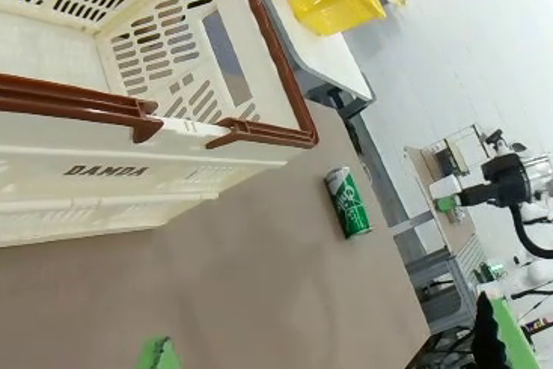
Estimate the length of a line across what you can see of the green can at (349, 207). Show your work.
Real size ~ 13.3 cm
Opposite edges: (335, 168), (359, 233)
Size in the image = sqrt((359 - 335)**2 + (233 - 168)**2) = 69 px
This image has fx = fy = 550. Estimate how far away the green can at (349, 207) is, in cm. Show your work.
Distance from the camera = focal length * real size / size in the image = 550 * 13.3 / 69 = 106.0 cm
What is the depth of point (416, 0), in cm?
455.1
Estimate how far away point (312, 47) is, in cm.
152.3
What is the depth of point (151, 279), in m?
0.525
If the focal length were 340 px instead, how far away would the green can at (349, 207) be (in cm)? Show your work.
Distance from the camera = focal length * real size / size in the image = 340 * 13.3 / 69 = 65.5 cm
